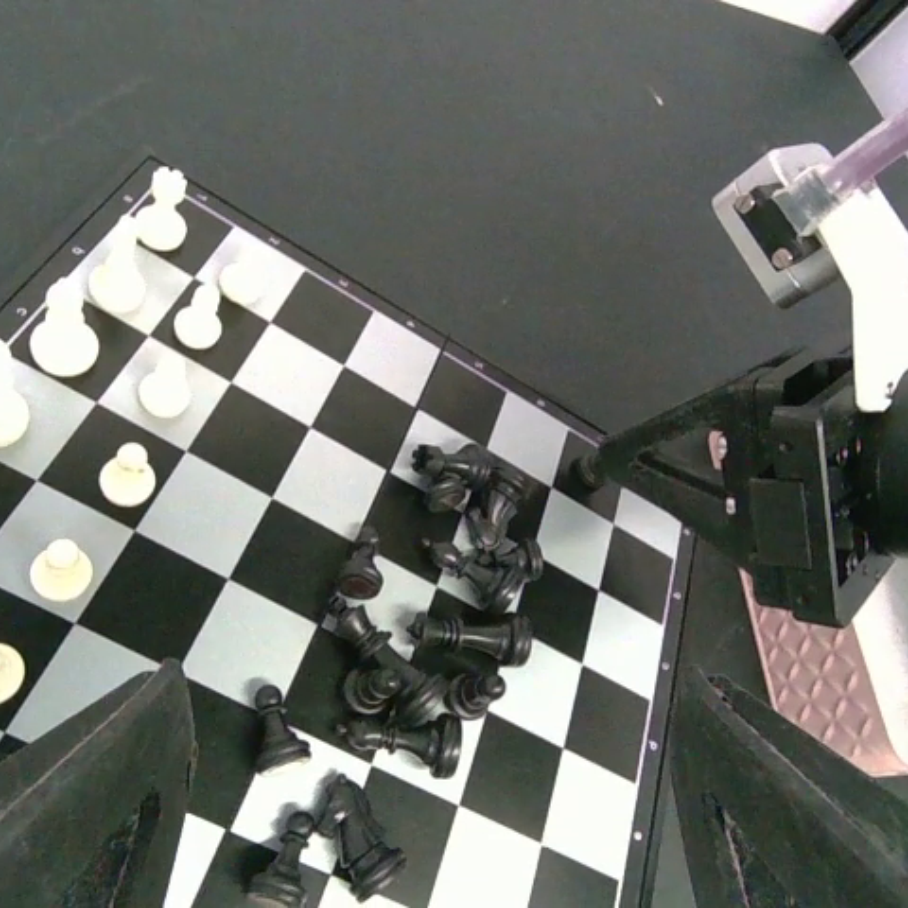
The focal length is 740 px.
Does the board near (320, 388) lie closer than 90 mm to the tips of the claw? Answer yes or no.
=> No.
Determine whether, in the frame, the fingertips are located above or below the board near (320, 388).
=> Below.
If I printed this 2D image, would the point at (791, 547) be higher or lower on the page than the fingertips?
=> Higher.
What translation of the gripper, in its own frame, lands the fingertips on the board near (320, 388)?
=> Left by 43 mm / down by 23 mm / forward by 185 mm.
